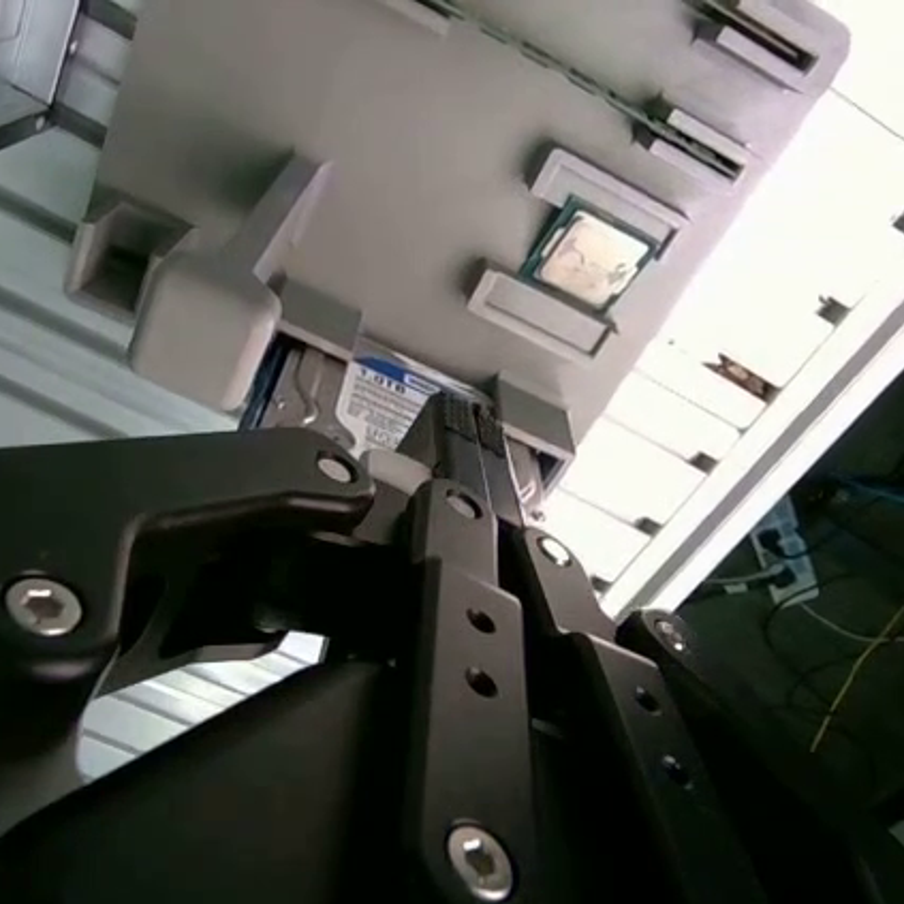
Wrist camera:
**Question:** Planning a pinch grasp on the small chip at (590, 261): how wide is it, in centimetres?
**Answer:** Maybe 3.3 centimetres.

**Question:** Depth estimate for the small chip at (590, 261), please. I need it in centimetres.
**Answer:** Roughly 30.8 centimetres.

